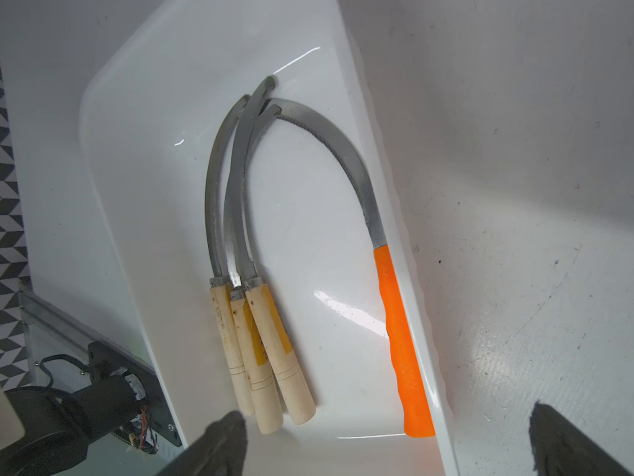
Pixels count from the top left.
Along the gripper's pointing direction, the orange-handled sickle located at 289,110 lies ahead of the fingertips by 18.0 centimetres.
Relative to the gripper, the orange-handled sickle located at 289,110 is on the left.
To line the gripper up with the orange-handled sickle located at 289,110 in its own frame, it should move 6.1 centimetres left and 8.6 centimetres up.
